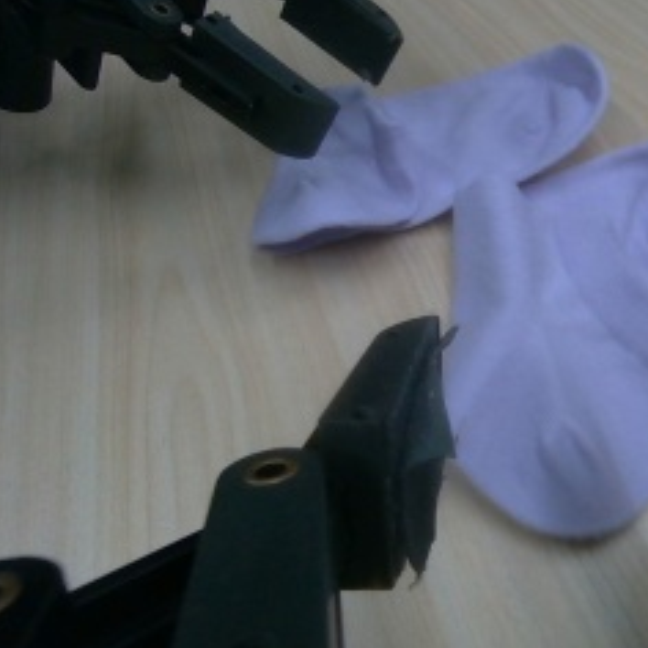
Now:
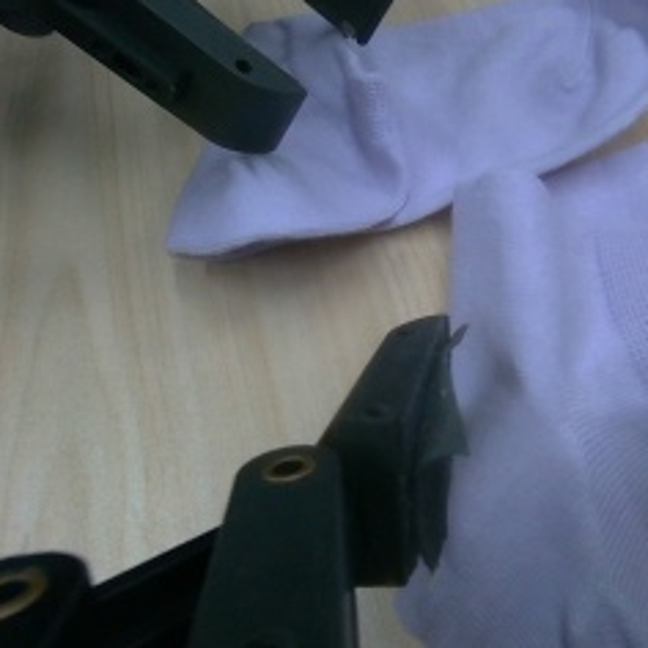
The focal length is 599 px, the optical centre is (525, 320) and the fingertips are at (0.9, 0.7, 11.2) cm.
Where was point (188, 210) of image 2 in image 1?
[269, 211]
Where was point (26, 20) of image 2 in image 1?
[154, 68]
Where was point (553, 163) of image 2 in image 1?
[524, 174]
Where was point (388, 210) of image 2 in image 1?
[406, 213]
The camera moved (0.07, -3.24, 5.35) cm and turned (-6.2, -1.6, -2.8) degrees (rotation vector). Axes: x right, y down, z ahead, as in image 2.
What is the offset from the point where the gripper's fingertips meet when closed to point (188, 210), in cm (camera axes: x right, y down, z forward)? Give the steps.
In image 1: (269, 211)
Lens distortion: small
Corrected for the turn = (269, 211) rotated by (6.2, 1.6, 2.8) degrees = (289, 132)
Disparity in x = 289 - 188 = 101 px
Pixels from centre = 289 - 525 = -236 px
Depth = (focal length · move right - pixels from centre · move ahead) / disparity = (599 · 0.07 - (-236) · 5.35) / 101 = (41.93 - (-1262.6)) / 101 = 1304.53 / 101 = 12.9 cm
Right of the camera = (x - centre x) · depth / focal length = (188 - 525) · 12.9 / 599 = -7.3 cm
Down from the camera = (y - centre y) · depth / focal length = (210 - 320) · 12.9 / 599 = -2.4 cm
Offset = (right, down, depth) - fingertips = (-7.3, -2.4, 12.9) - (0.9, 0.7, 11.2) = (-8.2, -3.1, 1.7) cm
If I closed now, would that point be between the fingertips? no
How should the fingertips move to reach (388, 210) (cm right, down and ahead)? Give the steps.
In image 1: (406, 213)
Lens distortion: small
Corrected for the turn = (406, 213) rotated by (6.2, 1.6, 2.8) degrees = (427, 140)
Disparity in y = 140 - 210 = -70 px
Pixels from centre = 140 - 320 = -180 px
Depth = (focal length · move down - pixels from centre · move ahead) / disparity = (599 · (-3.24) - (-180) · 5.35) / (-70) = (-1940.76 - (-963)) / (-70) = -977.76 / (-70) = 14.0 cm
Right of the camera = (x - centre x) · depth / focal length = (388 - 525) · 14.0 / 599 = -3.2 cm
Down from the camera = (y - centre y) · depth / focal length = (210 - 320) · 14.0 / 599 = -2.6 cm
Offset = (right, down, depth) - fingertips = (-3.2, -2.6, 14.0) - (0.9, 0.7, 11.2) = (-4.1, -3.3, 2.8) cm
If I closed now, would that point be between the fingertips? no
